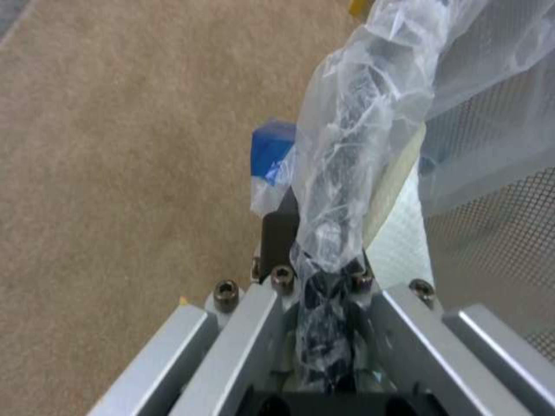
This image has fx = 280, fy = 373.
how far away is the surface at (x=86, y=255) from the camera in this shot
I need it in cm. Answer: Roughly 36.5 cm.
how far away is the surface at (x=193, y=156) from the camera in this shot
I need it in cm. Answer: Roughly 44.7 cm.
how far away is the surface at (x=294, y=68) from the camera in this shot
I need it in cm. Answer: Roughly 56.1 cm.
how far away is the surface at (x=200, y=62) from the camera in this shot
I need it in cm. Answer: Roughly 49.8 cm.
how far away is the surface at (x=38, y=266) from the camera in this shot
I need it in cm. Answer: Roughly 34.6 cm.
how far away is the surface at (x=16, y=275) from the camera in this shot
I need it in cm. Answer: Roughly 33.7 cm.
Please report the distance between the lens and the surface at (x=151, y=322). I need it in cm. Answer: Roughly 36.7 cm.
